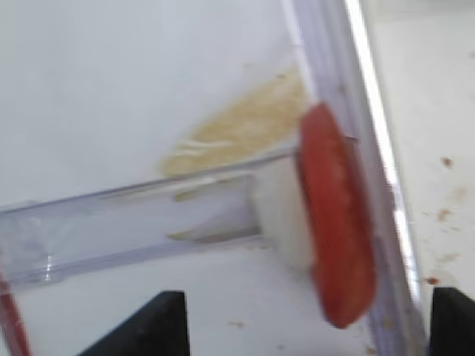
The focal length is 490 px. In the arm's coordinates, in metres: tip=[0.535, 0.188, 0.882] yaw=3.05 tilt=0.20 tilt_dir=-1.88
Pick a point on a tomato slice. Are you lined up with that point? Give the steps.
Tomato slice: at (343, 267)
Spot straight below the gripper: (301, 263)
Offset right in the image: about 0.014 m
Offset up in the image: about -0.003 m
Image right, in the arm's axes = (cos(yaw), sin(yaw)) = (cos(3.05), sin(3.05)) = (-0.996, 0.091)
Image up, in the arm's axes = (-sin(yaw), cos(yaw)) = (-0.091, -0.996)
Move = offset right * image right + offset up * image up = 0.014 * (-0.996, 0.091) + (-0.003) * (-0.091, -0.996) = (-0.014, 0.004) m
Target = tip + move = (0.535, 0.188) + (-0.014, 0.004) = (0.521, 0.192) m
Distance to move = sqrt((-0.014)^2 + 0.004^2) = 0.015 m
Lined up (within 0.02 m)? 0.015 < 0.02, so yes
